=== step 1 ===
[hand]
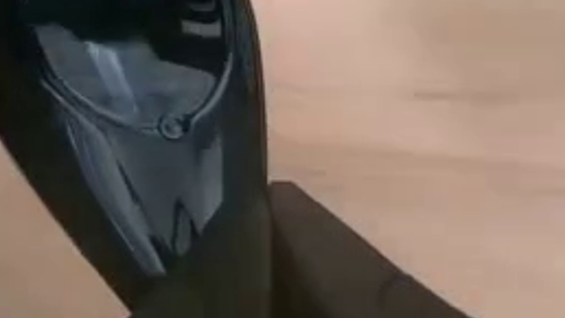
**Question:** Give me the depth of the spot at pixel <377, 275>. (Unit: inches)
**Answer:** 3.0

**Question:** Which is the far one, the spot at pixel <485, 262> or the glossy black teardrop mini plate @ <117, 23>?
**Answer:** spot at pixel <485, 262>

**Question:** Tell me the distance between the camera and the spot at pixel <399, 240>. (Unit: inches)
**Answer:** 7.2

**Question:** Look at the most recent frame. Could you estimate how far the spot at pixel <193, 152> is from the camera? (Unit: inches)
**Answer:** 4.8

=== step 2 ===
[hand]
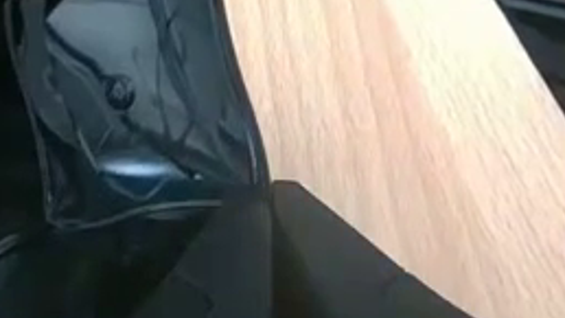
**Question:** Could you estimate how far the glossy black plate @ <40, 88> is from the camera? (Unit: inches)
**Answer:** 6.1

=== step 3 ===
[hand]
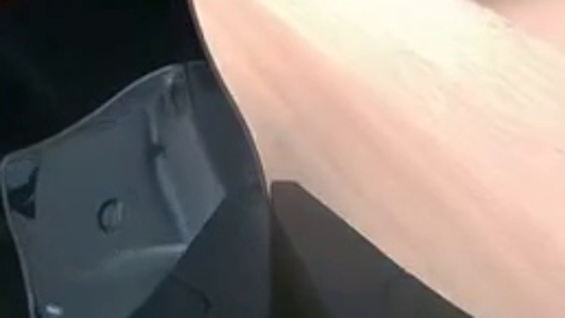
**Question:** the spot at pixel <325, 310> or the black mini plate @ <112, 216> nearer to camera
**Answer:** spot at pixel <325, 310>

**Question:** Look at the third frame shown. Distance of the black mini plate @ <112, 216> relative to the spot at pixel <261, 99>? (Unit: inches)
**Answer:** 2.0

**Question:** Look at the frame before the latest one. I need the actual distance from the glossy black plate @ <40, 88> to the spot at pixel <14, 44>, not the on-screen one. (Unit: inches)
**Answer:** 0.5

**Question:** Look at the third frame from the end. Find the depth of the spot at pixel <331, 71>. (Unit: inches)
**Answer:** 7.1

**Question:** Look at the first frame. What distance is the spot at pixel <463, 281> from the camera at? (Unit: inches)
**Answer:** 7.0

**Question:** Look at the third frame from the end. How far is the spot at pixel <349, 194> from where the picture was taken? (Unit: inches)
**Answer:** 7.3

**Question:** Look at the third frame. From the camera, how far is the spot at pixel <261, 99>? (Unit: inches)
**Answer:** 6.9

